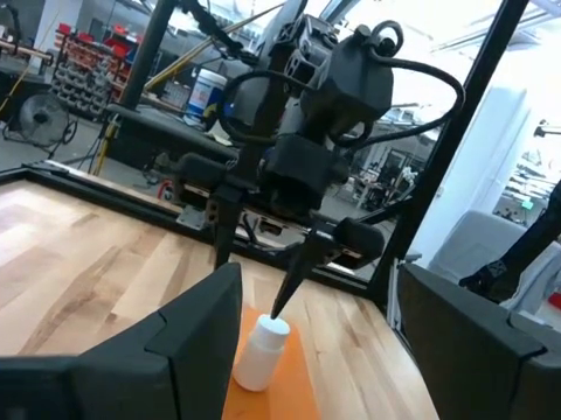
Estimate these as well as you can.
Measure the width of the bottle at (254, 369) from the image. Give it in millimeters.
37 mm
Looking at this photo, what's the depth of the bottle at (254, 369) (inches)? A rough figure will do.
15 in
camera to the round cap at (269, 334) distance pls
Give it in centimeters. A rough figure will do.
39 cm
